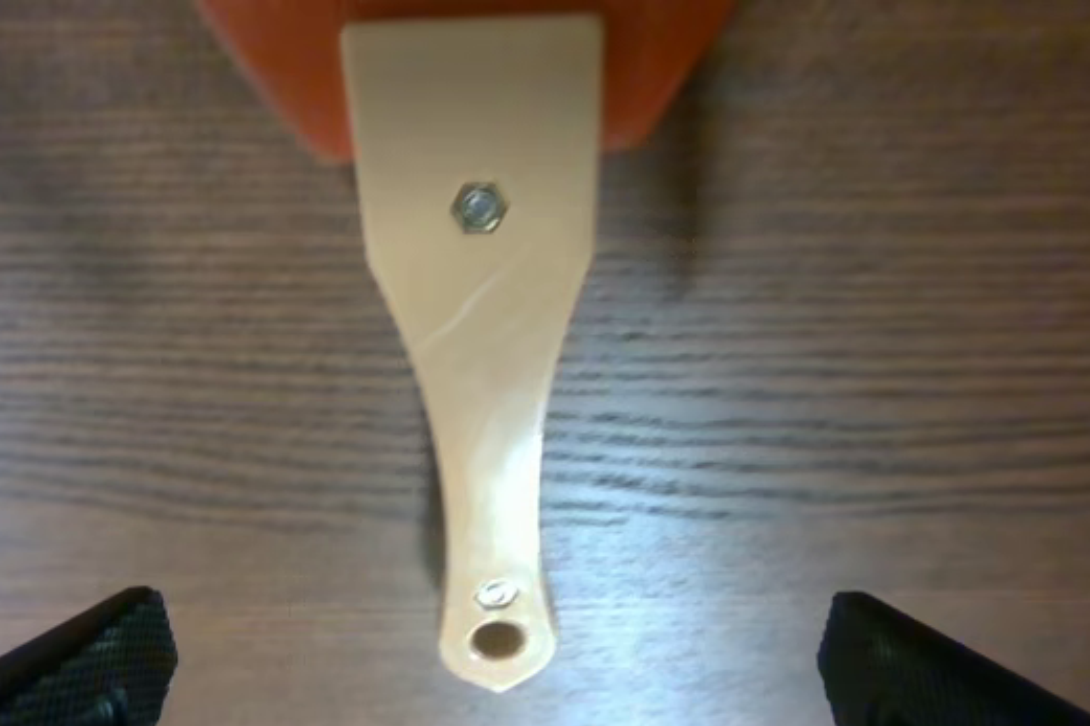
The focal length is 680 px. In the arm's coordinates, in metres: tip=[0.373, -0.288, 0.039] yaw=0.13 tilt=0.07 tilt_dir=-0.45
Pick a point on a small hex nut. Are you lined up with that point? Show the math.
Small hex nut: pixel (480, 208)
Going straight down, the gripper lands at: (479, 498)
Offset right in the image: about 0.001 m
Offset up in the image: about 0.051 m
Image right, in the arm's axes = (cos(yaw), sin(yaw)) = (cos(0.13), sin(0.13)) = (0.992, 0.130)
Image up, in the arm's axes = (-sin(yaw), cos(yaw)) = (-0.130, 0.992)
Move = offset right * image right + offset up * image up = 0.001 * (0.992, 0.130) + 0.051 * (-0.130, 0.992) = (-0.006, 0.051) m
Goal = tip + move = (0.373, -0.288) + (-0.006, 0.051) = (0.367, -0.237) m
Length of the move = sqrt((-0.006)^2 + 0.051^2) = 0.051 m
Lined up (within 0.02 m)? 0.051 >= 0.02, so no
